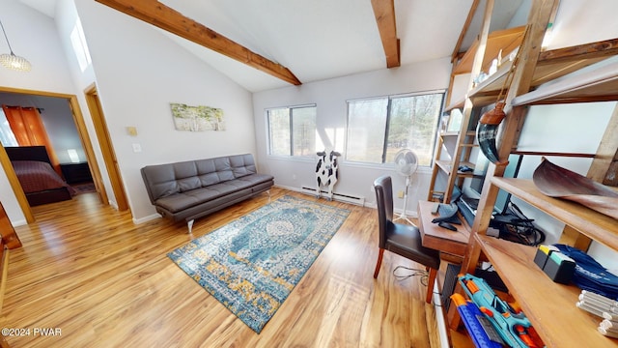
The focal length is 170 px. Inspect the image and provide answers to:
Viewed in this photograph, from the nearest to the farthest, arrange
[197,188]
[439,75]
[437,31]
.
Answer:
[437,31]
[439,75]
[197,188]

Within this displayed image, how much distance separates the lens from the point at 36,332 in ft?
4.00

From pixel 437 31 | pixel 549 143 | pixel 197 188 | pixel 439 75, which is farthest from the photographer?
pixel 197 188

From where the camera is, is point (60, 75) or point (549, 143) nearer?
point (549, 143)

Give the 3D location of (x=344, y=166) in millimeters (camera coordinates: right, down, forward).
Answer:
(682, -140, 3324)

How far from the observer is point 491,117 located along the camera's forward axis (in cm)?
74

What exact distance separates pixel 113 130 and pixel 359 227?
3.71 m

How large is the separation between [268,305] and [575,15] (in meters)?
2.82

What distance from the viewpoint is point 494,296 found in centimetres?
79

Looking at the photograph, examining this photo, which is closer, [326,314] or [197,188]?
[326,314]

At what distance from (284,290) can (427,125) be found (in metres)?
2.94

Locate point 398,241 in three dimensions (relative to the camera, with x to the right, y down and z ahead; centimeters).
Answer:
(76, 57, 147)

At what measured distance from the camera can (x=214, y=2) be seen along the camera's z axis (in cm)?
203

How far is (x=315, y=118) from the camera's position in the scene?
11.3 ft

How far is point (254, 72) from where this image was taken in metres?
3.26

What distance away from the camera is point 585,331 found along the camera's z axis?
45 cm

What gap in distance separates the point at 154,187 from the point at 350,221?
2.97 m

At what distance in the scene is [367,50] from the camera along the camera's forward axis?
92.6 inches

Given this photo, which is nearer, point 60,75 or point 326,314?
point 326,314

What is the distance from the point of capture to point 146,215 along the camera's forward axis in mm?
2727

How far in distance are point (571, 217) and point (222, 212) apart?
343cm

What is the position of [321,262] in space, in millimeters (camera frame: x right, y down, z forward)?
(133, 971, 1890)

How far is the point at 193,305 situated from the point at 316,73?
136 inches
